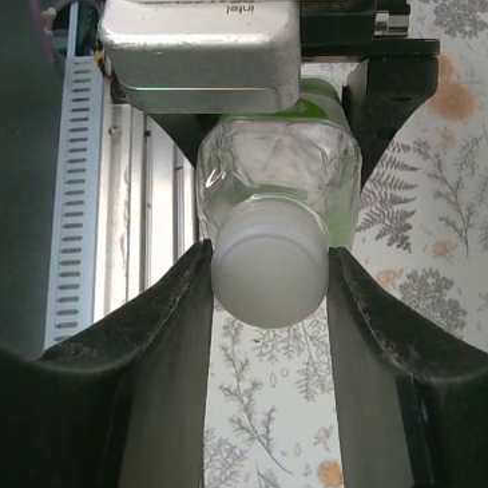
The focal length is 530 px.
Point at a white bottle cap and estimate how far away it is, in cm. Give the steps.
Position in the image: (270, 257)
Opposite edges: (270, 199), (270, 328)
Size in the image = 328 − 199 = 129 px
Physical size ≈ 3.5 cm
Depth = focal length × physical size / size in the image = 530 × 3.5 / 129 = 14.4 cm
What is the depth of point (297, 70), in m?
0.12
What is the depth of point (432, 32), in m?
0.56
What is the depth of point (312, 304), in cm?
14.1
